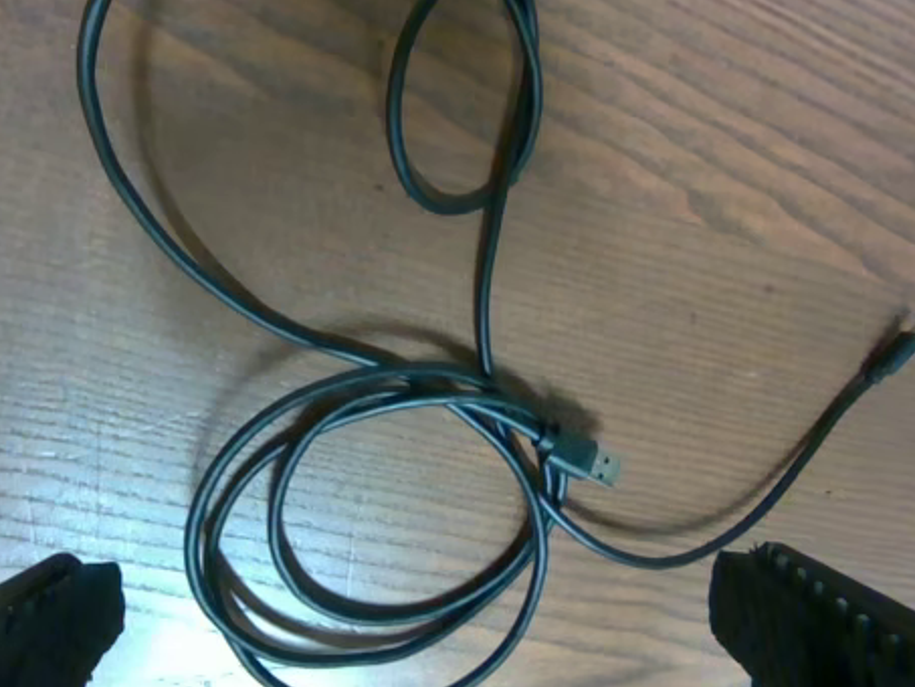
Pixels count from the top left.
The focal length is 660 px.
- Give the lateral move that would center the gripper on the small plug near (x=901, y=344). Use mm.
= 216 right
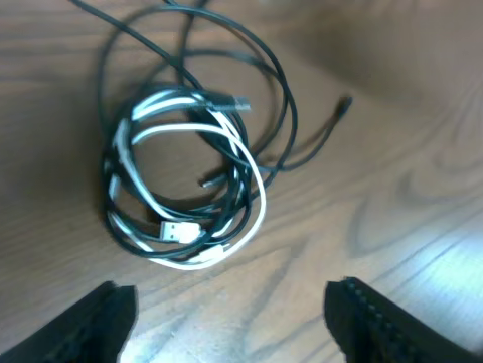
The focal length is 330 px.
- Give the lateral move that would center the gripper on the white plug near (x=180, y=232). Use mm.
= 32 left
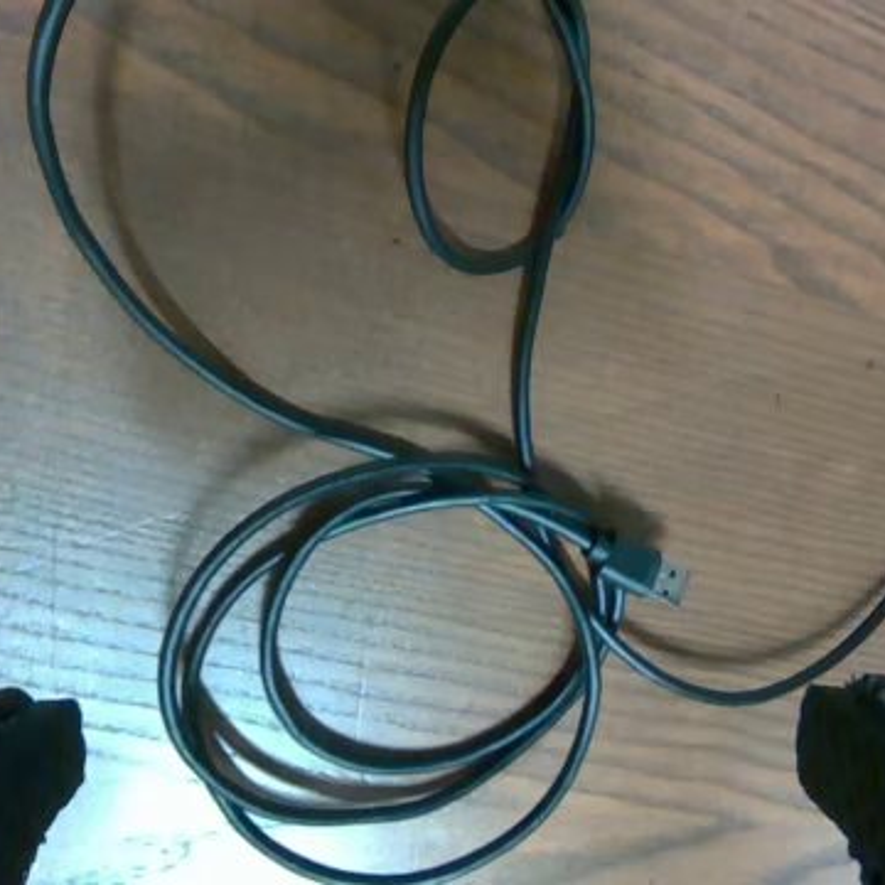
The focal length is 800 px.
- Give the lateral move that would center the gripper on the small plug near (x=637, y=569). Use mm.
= 60 right
